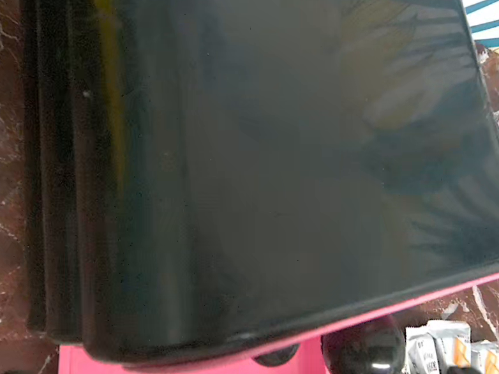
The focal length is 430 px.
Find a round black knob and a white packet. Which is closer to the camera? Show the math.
Round black knob: pixel (364, 351), depth ≈ 15.8 cm
White packet: pixel (419, 341), depth ≈ 36.8 cm
Compare the depths: 15.8 < 36.8
Answer: round black knob
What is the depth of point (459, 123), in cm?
18.1
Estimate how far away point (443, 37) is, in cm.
19.2
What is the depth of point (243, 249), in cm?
11.3
